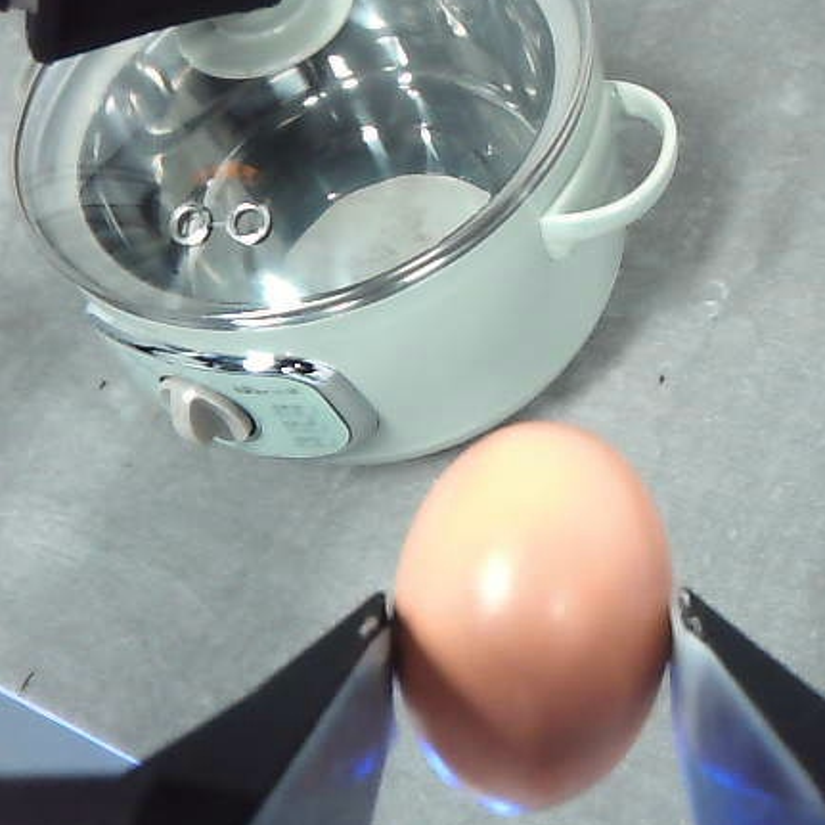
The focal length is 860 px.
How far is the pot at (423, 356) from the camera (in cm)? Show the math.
Actual size ≈ 23.6 cm
Edge pixels: (31, 228), (626, 228)
Apparent size = 626 - 31 = 595 px
Depth = focal length · actual size / apparent size = 860 · 23.6 / 595 = 34.1 cm
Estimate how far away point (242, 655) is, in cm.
39.3
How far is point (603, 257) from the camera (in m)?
0.38
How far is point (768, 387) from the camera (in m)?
0.41
